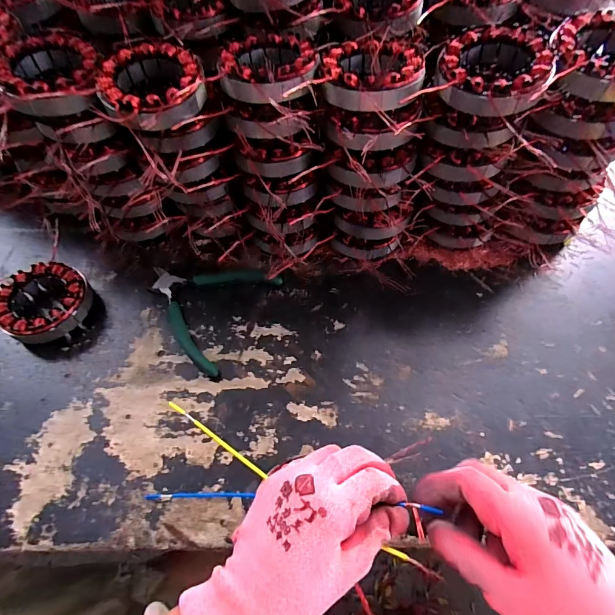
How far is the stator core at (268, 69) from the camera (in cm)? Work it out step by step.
Opposite edges: (217, 68), (316, 68)
True size across the line of sight ≈ 8.5 cm
Apparent size = 316 - 217 = 99 px
Focal length ≈ 380 px
Distance = focal length × true size / apparent size = 380 × 8.5 / 99 = 32.6 cm
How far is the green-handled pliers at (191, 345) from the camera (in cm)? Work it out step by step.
Opposite edges: (277, 277), (211, 379)
True size across the line of sight ≈ 13.3 cm
Apparent size = √((277 - 211)² + (379 - 277)²) = 121 px
Distance = focal length × true size / apparent size = 380 × 13.3 / 121 = 41.8 cm
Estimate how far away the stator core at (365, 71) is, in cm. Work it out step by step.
Opposite edges: (319, 75), (424, 75)
True size across the line of sight ≈ 8.9 cm
Apparent size = 424 - 319 = 105 px
Distance = focal length × true size / apparent size = 380 × 8.9 / 105 = 32.2 cm
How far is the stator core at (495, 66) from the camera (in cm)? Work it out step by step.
Opposite edges: (435, 71), (553, 71)
True size across the line of sight ≈ 9.8 cm
Apparent size = 553 - 435 = 118 px
Distance = focal length × true size / apparent size = 380 × 9.8 / 118 = 31.6 cm
